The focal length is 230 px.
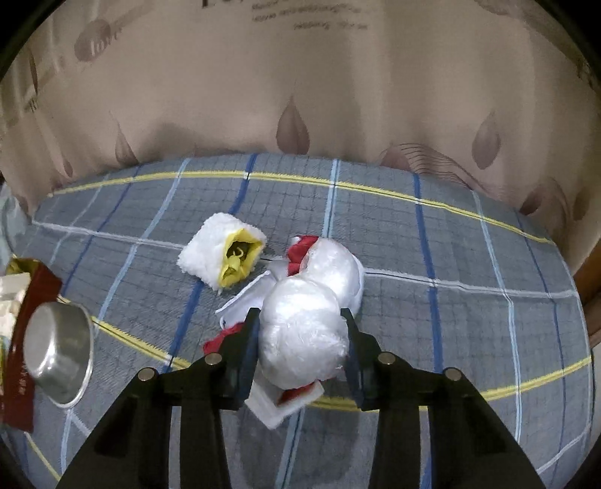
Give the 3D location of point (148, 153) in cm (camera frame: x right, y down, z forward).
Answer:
(-23.8, -15.9, 28.3)

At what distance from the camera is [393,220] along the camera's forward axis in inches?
9.08

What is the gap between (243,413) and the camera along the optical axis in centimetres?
12.7

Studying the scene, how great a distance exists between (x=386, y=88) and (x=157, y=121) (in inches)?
11.78

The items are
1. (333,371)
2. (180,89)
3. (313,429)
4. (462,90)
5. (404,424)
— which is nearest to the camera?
(404,424)

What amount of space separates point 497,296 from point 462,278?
0.167 feet

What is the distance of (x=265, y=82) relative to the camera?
0.679 ft

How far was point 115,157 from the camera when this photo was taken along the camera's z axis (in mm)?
284

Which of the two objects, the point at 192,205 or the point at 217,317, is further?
the point at 192,205

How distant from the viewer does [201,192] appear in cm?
25.9

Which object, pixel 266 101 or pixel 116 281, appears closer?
pixel 116 281

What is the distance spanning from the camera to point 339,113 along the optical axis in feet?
0.733

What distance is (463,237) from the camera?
0.715 ft

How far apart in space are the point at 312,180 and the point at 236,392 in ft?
0.768

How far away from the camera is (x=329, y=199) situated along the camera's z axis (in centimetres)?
24.6

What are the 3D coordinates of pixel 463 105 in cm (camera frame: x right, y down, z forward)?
(19.7, -17.9, 18.2)

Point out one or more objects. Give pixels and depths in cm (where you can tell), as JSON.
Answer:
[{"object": "upturned metal bowl", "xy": [57, 353]}, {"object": "beige curtain", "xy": [301, 94], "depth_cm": 21.4}]

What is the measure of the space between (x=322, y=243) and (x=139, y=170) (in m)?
0.343
